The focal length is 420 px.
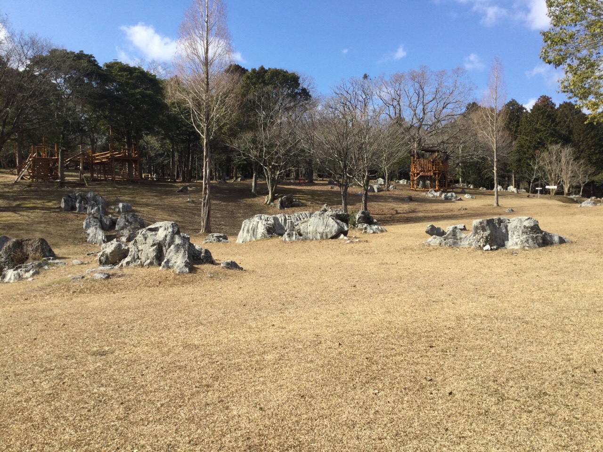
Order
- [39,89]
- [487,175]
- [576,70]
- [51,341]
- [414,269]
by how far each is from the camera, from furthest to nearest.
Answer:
[487,175]
[39,89]
[576,70]
[414,269]
[51,341]

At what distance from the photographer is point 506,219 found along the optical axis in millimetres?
12672

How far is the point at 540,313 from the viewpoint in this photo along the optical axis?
6.29 m

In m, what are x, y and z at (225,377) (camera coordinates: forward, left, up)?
(4.39, 0.80, -1.59)

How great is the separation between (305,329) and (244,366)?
139cm

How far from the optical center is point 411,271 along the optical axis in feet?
32.6

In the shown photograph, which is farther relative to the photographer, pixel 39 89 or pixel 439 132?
pixel 439 132

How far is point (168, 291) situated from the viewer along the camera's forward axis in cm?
859

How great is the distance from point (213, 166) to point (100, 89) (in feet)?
42.2

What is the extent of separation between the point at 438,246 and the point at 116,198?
20.8 meters

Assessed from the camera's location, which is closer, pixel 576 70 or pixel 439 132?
pixel 576 70

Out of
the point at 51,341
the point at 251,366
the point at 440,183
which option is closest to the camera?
the point at 251,366

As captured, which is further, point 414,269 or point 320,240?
point 320,240

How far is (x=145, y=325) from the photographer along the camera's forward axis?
6332 millimetres

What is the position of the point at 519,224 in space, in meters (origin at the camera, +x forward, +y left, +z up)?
(12.38, -6.46, 0.03)

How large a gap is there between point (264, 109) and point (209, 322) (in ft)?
90.4

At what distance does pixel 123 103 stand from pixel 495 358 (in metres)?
34.4

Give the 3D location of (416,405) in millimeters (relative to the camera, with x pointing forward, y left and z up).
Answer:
(3781, -1039, -1624)

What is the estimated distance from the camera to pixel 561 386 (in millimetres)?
4055

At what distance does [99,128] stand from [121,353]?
3720 centimetres

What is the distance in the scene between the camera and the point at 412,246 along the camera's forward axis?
13617mm

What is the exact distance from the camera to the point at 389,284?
8609 millimetres

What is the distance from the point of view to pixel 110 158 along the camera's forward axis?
1300 inches
